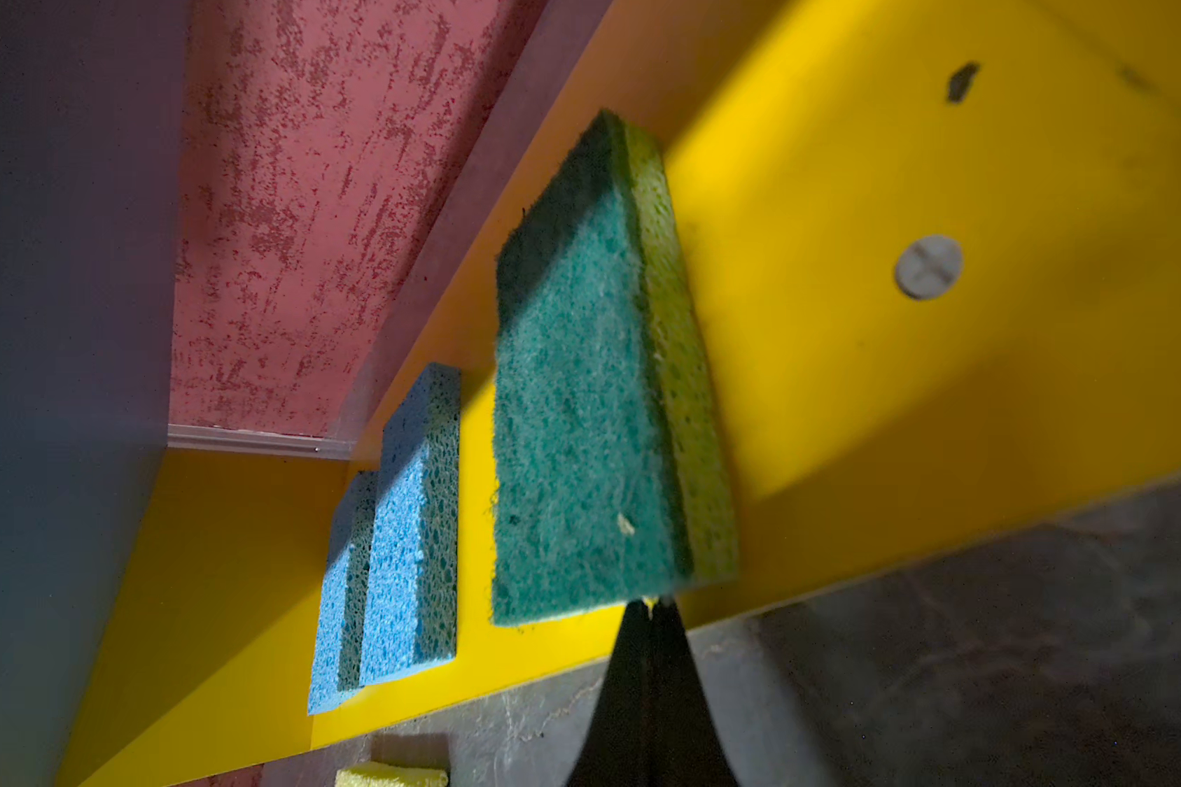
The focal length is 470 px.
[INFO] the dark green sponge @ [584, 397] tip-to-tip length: 11.1 cm.
